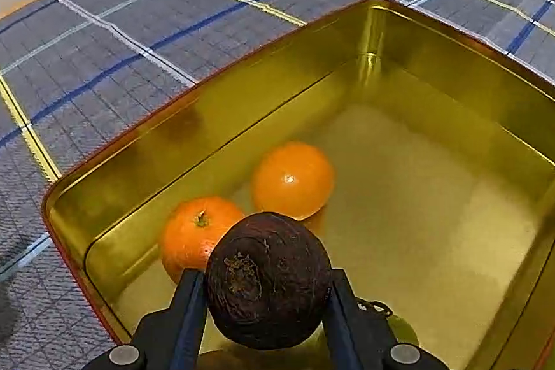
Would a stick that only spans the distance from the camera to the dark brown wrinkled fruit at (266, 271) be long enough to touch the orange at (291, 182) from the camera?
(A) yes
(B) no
B

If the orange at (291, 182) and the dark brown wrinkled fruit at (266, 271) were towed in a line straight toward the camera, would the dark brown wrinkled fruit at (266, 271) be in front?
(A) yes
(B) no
A

